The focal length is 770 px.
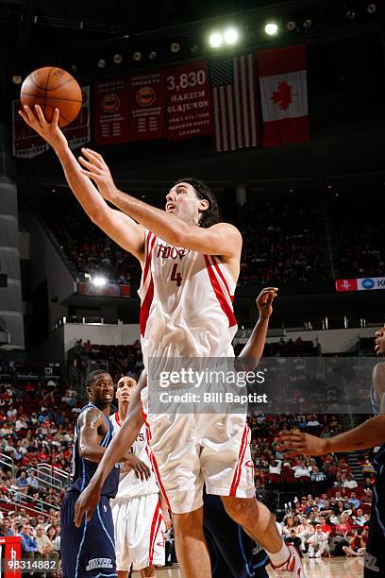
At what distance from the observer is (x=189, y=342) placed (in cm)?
390

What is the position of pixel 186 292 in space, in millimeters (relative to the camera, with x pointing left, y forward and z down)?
(32, 3998, 17)

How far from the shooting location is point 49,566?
11.7 m

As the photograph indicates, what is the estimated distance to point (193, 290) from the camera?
401 cm

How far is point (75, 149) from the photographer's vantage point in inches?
1007

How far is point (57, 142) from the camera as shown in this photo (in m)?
3.85

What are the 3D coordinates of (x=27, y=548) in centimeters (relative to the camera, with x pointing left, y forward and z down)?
(264, 1241, 415)

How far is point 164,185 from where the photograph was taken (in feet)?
96.9

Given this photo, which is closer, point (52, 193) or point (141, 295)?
point (141, 295)

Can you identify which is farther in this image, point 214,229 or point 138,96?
point 138,96

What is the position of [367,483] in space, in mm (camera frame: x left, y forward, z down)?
(-3993, 17656, 4423)

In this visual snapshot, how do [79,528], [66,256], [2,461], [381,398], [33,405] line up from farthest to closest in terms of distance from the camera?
1. [66,256]
2. [33,405]
3. [2,461]
4. [79,528]
5. [381,398]

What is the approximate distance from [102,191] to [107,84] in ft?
73.8

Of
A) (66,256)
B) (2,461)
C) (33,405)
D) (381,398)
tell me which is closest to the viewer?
(381,398)

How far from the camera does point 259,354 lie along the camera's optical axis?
182 inches

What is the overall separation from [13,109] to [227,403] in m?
24.1

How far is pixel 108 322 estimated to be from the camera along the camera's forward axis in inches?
1115

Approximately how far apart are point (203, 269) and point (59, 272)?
24141 mm

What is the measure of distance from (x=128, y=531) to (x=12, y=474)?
9.49 m

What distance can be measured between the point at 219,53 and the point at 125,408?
1937cm

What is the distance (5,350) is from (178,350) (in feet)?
80.7

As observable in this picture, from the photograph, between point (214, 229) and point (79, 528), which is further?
point (79, 528)

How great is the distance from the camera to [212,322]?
395 centimetres
